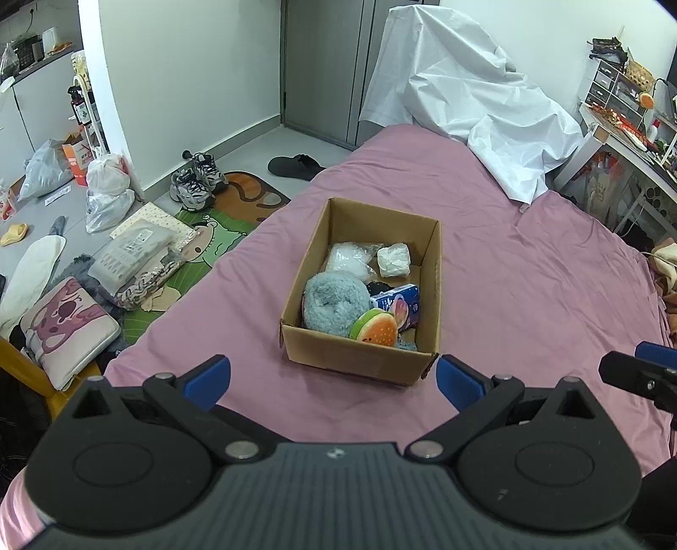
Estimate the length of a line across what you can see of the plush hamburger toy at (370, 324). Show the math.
Physical span ≈ 4.5 cm
Opposite edges: (355, 322), (397, 329)
Span in the image = sqrt((397 - 355)^2 + (329 - 322)^2) = 43 px
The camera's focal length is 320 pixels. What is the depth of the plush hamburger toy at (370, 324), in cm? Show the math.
Distance = focal length * physical span / span in the image = 320 * 4.5 / 43 = 33.5 cm
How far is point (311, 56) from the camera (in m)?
1.259
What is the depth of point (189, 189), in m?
1.113
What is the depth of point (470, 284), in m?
0.444
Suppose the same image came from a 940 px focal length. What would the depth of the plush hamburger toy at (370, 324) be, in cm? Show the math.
Distance = focal length * physical span / span in the image = 940 * 4.5 / 43 = 98.4 cm
